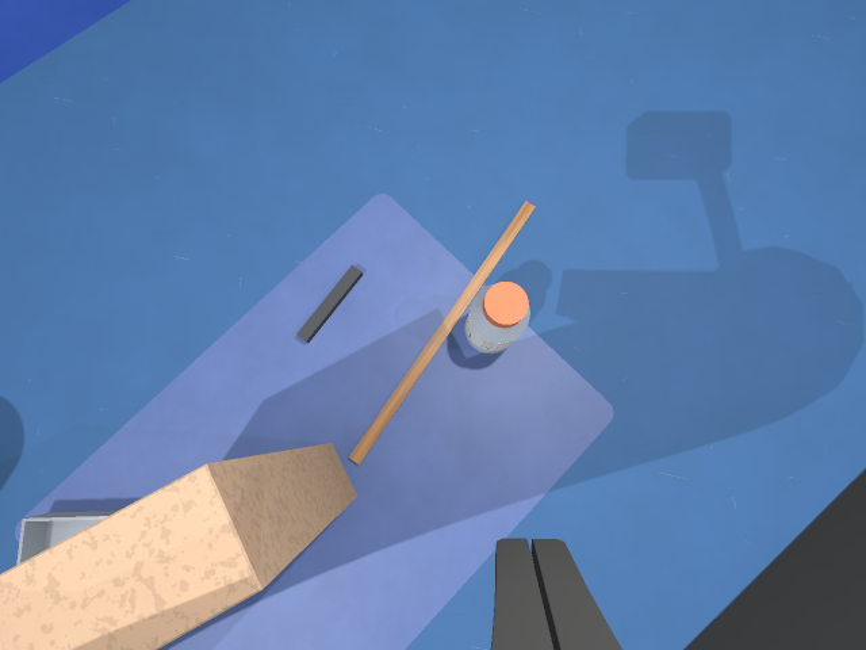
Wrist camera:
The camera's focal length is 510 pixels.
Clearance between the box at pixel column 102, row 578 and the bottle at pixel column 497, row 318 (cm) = 14.1
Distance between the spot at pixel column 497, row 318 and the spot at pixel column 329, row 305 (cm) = 15.8
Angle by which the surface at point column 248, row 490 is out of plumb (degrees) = 0
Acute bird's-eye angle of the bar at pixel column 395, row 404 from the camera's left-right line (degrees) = 56
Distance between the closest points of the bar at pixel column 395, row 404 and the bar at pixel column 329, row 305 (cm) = 8.1
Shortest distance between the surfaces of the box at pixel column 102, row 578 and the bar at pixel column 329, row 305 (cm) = 8.5
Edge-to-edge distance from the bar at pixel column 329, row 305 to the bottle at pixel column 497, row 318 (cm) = 9.8
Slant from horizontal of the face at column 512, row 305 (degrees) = 0
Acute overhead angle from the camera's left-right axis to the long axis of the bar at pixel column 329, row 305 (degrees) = 54
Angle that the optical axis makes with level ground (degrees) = 79
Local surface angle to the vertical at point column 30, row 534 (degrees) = 1
